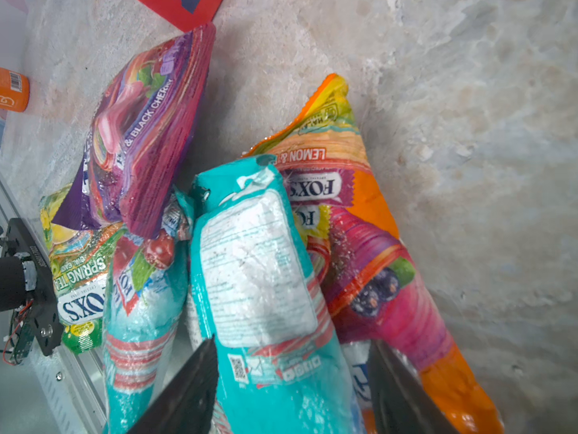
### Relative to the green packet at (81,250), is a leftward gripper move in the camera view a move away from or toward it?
Toward.

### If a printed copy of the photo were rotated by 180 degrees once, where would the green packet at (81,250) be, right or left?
Right.

